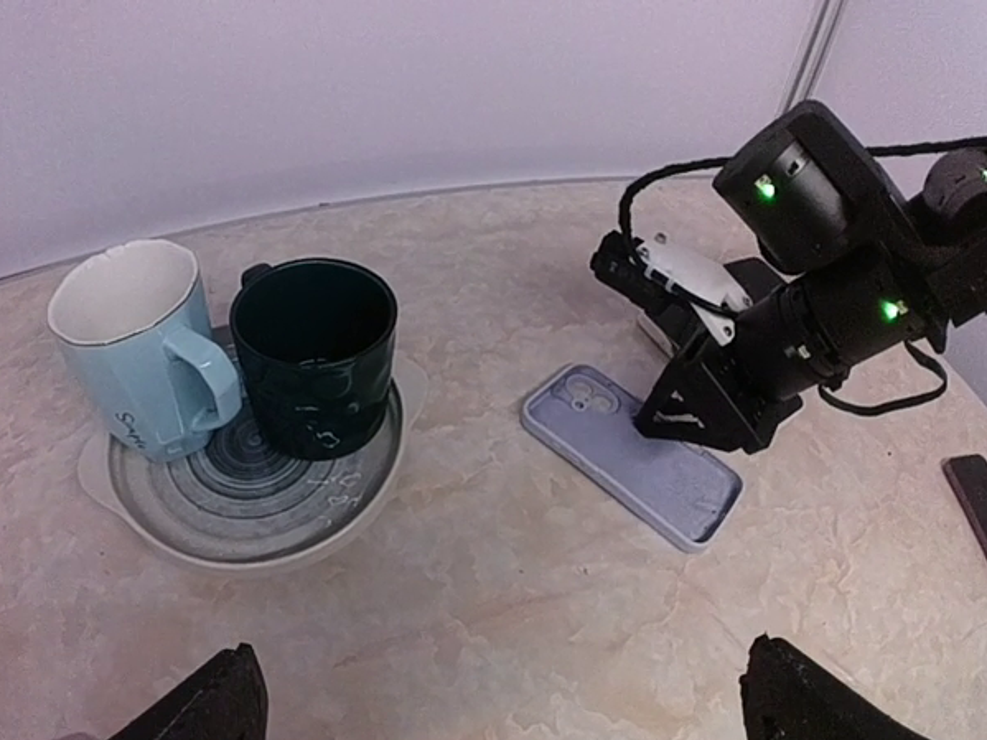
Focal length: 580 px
A gripper heading camera-left to come level with the dark mug at (312, 320) halts here. Which error is this, overshot or stopped short?
(a) stopped short
(b) overshot
a
As the camera sees it, on which side, left or right, is the light blue mug at (109, 317) free to be touched without a sideways swipe also catching the dark mug at (312, 320)?
(a) right
(b) left
b
